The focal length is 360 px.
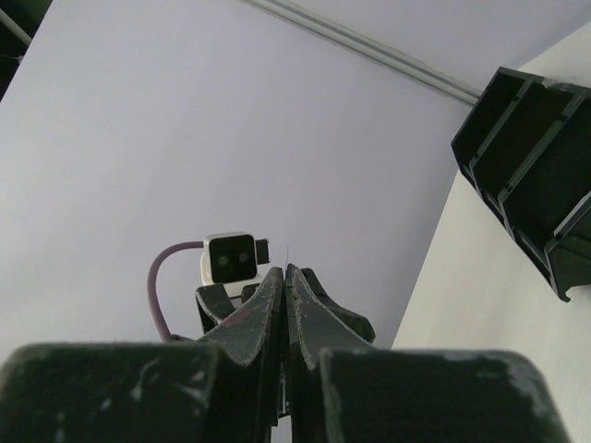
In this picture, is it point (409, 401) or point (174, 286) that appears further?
point (174, 286)

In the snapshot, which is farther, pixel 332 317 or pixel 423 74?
pixel 423 74

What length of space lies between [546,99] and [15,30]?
2.586 metres

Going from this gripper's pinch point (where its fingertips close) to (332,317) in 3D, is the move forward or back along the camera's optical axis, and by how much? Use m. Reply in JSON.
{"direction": "back", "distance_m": 0.056}

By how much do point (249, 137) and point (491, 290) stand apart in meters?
0.546

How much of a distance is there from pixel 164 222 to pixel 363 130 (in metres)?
0.478

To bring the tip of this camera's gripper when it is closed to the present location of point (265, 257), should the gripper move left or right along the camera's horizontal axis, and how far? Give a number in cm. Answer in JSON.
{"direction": "left", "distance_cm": 2.4}

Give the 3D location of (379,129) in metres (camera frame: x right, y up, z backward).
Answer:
(0.192, 0.216, -0.821)

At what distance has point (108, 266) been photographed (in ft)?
2.420

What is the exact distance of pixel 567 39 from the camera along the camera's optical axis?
1.915ft

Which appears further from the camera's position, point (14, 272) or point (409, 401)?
point (14, 272)

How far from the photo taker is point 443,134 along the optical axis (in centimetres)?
83.7

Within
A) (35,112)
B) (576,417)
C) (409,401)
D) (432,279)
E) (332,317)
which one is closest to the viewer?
(409,401)

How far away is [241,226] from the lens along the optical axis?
77.2cm

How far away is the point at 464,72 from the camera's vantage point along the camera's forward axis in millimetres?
785

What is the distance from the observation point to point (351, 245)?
2.616 feet

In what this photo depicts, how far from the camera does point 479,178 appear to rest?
0.543 metres

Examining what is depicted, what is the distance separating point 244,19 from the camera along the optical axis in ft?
2.623

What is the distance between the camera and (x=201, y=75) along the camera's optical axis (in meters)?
0.782

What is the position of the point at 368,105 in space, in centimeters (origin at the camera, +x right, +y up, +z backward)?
(16.7, 27.0, -82.1)

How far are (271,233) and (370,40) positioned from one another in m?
0.481

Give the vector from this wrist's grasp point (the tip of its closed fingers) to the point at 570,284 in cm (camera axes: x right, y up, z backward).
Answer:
(27.4, -3.9, -20.3)

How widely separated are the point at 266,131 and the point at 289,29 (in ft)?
0.799

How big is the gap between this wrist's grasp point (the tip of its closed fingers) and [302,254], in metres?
0.637

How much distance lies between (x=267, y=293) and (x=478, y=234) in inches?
22.80

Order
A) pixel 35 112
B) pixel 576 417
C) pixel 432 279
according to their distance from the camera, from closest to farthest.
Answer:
pixel 576 417
pixel 432 279
pixel 35 112

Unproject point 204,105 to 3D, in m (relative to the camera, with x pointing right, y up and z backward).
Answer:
(-0.196, 0.257, -0.778)
